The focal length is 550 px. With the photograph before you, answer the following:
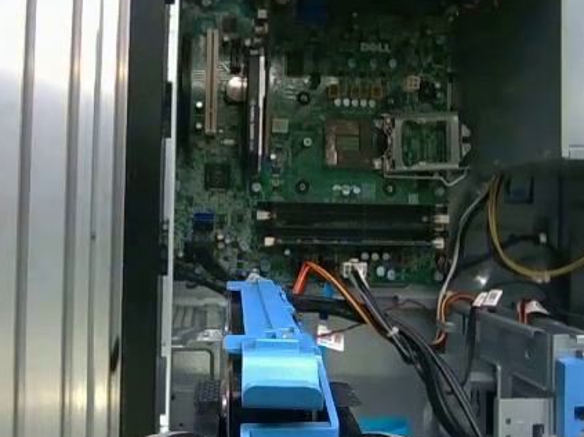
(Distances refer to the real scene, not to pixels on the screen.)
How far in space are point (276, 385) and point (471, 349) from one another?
348 millimetres

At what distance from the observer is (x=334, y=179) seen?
1.529ft

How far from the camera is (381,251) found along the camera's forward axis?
465 mm

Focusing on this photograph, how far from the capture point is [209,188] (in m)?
0.45

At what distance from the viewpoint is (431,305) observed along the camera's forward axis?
1.590 ft

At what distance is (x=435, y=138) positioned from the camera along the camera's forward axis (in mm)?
472

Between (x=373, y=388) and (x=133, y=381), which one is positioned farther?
(x=373, y=388)

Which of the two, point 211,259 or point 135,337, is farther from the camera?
point 211,259

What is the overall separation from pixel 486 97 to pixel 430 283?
160 mm

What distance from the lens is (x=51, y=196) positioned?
447 mm

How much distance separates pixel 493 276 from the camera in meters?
0.47

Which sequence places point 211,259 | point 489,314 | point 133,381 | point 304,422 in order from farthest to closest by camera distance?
point 211,259
point 489,314
point 133,381
point 304,422

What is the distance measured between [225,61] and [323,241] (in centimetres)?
16.9

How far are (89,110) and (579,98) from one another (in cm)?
36.3

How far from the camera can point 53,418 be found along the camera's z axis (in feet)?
1.47

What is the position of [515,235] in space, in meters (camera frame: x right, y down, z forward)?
(0.194, 0.014, 0.502)

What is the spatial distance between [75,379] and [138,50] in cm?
29.6

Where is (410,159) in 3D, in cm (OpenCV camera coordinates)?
(9.8, -5.0, 47.1)

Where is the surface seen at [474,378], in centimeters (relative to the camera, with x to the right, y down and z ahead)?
(15.3, 13.6, 48.7)

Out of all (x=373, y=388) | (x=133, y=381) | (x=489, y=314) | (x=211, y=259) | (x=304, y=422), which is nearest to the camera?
(x=304, y=422)

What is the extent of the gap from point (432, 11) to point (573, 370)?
26.4 cm

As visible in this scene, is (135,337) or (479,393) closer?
(135,337)

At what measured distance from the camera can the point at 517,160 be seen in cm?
39.2
